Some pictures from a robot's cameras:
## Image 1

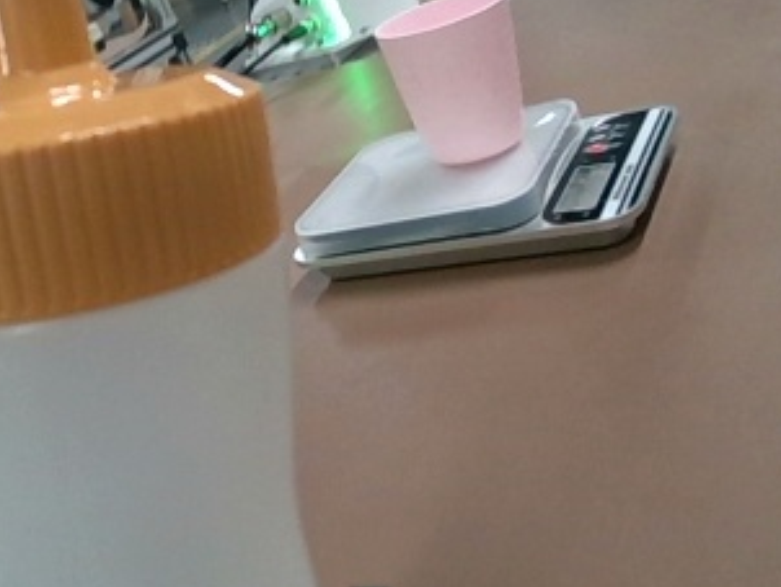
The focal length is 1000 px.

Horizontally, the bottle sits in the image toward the left.
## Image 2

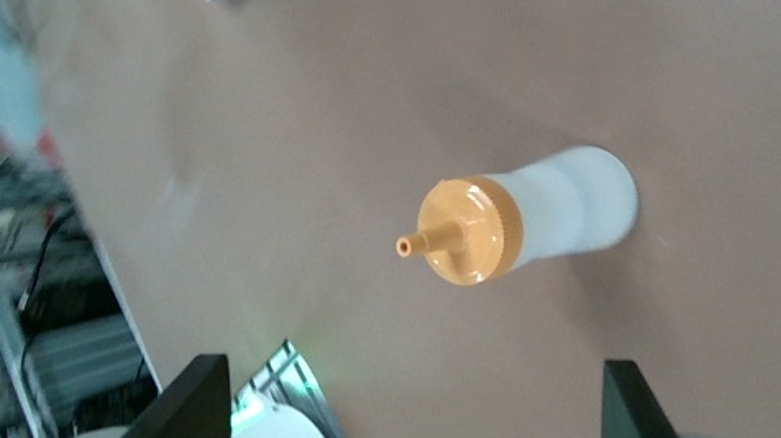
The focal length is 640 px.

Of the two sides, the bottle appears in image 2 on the right.
